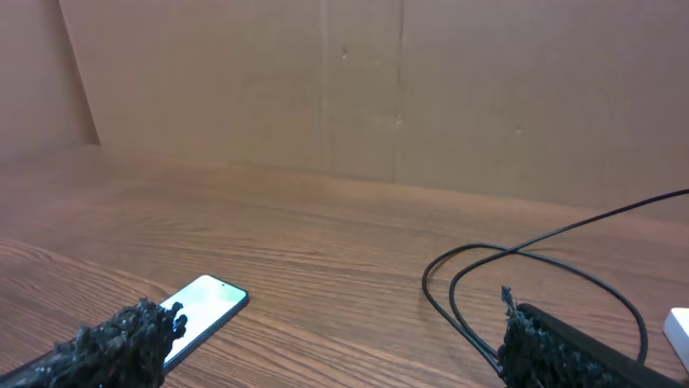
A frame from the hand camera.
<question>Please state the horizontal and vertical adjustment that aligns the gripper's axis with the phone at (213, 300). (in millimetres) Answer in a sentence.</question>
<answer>You'd move 136 millimeters left and 184 millimeters down.</answer>
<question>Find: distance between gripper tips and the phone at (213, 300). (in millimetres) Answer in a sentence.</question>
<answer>That's about 313 millimeters.</answer>
